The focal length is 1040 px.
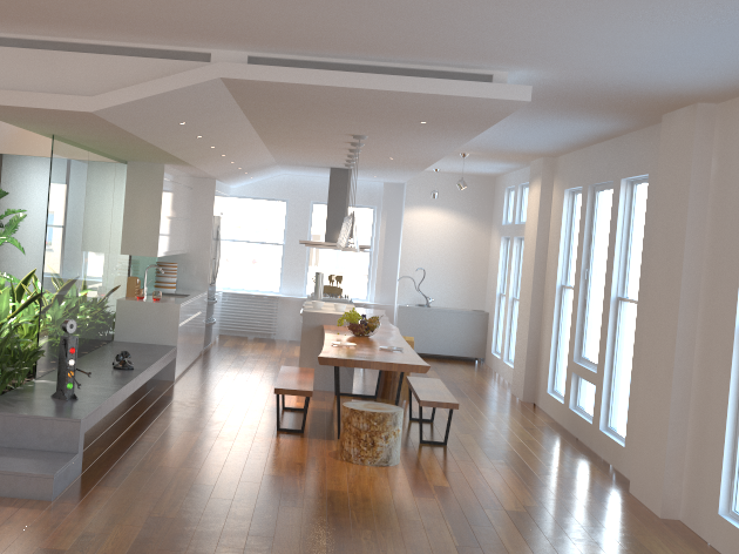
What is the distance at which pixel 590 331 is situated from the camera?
32.2 ft

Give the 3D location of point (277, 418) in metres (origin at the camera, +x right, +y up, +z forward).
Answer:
(-0.77, -1.18, 8.67)

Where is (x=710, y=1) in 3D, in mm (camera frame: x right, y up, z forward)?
(1344, 1090, 4201)

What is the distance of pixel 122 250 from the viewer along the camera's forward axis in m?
10.8

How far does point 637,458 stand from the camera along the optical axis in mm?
7515

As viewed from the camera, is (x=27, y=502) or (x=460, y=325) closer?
(x=27, y=502)

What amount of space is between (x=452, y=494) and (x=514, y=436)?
8.35 ft

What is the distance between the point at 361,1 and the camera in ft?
15.1

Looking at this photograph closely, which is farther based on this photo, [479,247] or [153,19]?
[479,247]

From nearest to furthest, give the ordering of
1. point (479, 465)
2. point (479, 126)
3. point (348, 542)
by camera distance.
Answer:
point (348, 542), point (479, 126), point (479, 465)

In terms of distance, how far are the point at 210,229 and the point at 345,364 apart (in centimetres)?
556

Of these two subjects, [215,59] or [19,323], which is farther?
[19,323]

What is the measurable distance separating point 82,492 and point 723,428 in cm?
385

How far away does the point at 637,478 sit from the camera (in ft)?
24.5

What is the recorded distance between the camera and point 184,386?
10.5 m

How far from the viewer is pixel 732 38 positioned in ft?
15.9

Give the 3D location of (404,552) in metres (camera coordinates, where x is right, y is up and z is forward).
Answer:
(0.18, -1.48, 5.64)

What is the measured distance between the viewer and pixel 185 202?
12627mm

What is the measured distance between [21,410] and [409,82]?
128 inches

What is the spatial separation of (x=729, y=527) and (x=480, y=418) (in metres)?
4.22

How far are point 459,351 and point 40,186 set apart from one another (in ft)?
21.5

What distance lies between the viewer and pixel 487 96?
6.04m

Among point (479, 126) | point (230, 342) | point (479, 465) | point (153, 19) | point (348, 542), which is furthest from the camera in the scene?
point (230, 342)
